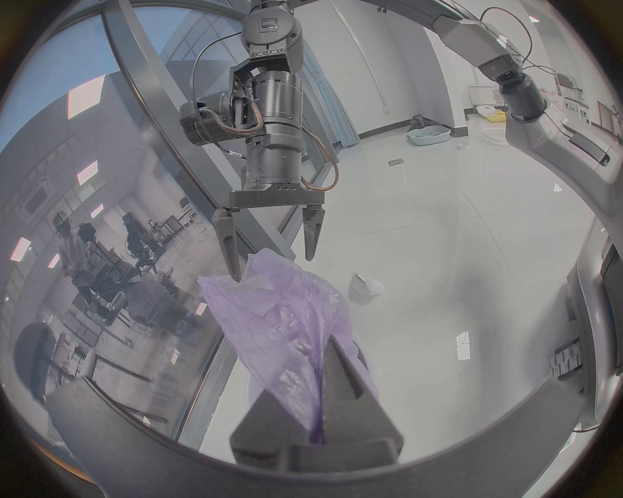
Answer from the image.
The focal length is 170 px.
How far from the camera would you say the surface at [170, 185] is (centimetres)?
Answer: 51.4 centimetres.
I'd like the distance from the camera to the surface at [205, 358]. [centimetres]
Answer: 54.1 centimetres.
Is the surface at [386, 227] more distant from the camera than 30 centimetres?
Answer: Yes.
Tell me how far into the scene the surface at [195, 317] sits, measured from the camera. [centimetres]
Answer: 55.3 centimetres.
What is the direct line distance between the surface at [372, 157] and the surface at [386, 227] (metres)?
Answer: 1.070 metres.
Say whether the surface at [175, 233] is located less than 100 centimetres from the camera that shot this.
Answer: Yes.
